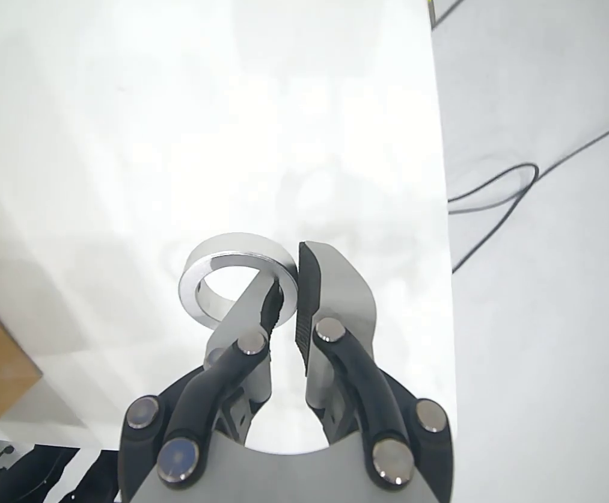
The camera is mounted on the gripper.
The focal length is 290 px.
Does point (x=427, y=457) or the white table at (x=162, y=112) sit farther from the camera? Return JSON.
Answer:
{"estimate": "white table at (x=162, y=112)"}
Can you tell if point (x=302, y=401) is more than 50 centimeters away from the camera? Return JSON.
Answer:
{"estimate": false}
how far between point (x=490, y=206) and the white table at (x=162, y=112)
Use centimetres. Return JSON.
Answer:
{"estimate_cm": 76.2}
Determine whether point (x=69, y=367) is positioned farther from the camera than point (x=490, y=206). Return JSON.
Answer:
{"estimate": false}
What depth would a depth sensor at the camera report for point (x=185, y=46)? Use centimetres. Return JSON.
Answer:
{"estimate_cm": 14.7}
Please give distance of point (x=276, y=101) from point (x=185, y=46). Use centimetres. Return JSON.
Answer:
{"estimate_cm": 5.6}
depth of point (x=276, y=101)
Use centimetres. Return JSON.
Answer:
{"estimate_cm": 15.4}
